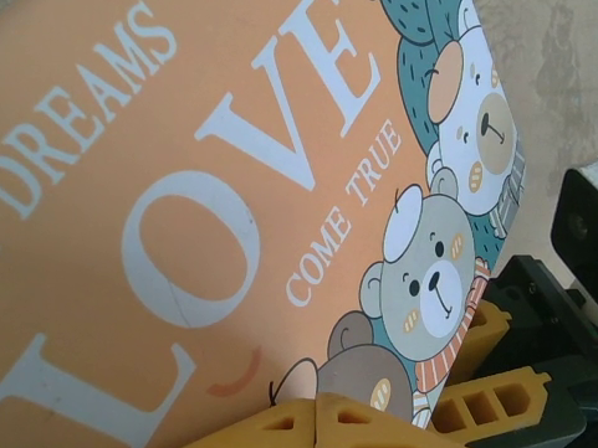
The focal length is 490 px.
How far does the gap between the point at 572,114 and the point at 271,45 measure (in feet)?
1.310

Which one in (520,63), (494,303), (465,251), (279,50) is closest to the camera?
(279,50)

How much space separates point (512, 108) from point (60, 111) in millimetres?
315

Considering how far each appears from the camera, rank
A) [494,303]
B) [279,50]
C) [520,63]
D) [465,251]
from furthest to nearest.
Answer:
[520,63] > [494,303] > [465,251] > [279,50]

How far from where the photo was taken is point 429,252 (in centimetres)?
12.3

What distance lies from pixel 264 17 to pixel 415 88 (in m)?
0.047

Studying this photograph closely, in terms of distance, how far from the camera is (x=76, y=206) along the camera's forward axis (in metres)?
0.063

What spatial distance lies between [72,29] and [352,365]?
0.261 feet

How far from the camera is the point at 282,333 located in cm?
8.8

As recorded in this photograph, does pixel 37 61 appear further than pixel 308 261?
No

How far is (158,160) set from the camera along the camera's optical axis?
71mm

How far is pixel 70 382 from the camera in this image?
0.206 feet

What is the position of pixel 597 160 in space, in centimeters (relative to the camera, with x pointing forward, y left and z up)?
(15.2, -9.5, 2.0)

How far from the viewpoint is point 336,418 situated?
0.079 metres

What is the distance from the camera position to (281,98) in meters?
0.088

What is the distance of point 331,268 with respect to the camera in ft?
0.316

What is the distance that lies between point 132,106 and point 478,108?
10.1 cm

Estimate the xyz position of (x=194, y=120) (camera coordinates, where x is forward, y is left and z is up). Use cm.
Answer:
(7.6, 1.6, 1.6)

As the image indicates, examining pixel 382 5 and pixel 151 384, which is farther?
pixel 382 5

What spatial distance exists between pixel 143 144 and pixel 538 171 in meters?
0.358

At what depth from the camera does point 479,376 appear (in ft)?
0.636

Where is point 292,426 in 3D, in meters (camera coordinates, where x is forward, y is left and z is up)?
(0.078, 0.001, -0.033)
